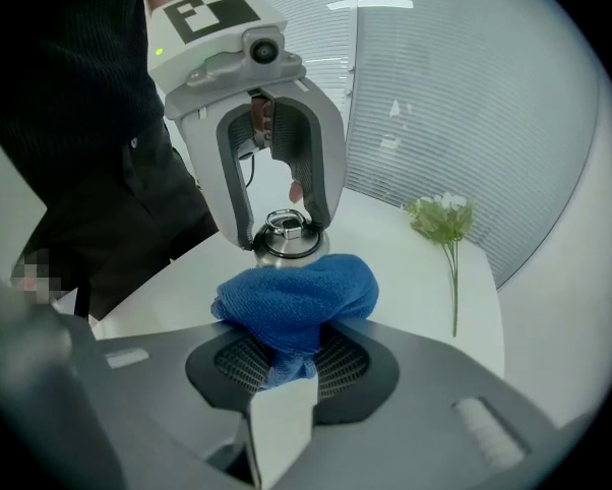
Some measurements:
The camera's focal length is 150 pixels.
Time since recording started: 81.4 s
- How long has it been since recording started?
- 81.4 s
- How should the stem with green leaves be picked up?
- Gently, by the stem.
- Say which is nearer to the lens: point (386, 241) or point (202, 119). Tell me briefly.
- Measured from the camera, the closer of point (386, 241) and point (202, 119) is point (202, 119).
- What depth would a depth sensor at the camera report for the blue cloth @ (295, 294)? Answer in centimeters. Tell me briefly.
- The blue cloth @ (295, 294) sits 9 cm from the camera.
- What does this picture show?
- Two grippers are at work over a white table, with one holding a blue cloth and the other near a shiny metal object with a ring on top, while a person in dark clothes stands beside them.
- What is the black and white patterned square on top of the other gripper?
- It looks like a printed visual marker, the kind used for tracking.
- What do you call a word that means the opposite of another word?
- An antonym.
